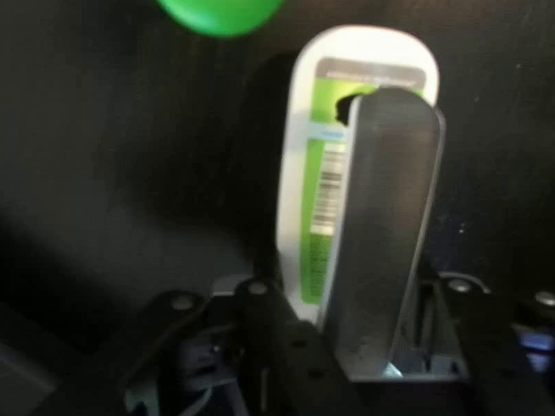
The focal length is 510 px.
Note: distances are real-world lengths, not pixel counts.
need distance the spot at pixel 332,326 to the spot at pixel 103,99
approx. 9.6 cm
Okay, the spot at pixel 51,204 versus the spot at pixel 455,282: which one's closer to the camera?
the spot at pixel 455,282
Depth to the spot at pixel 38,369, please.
approx. 14.2 cm
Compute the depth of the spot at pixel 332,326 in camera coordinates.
approx. 13.6 cm
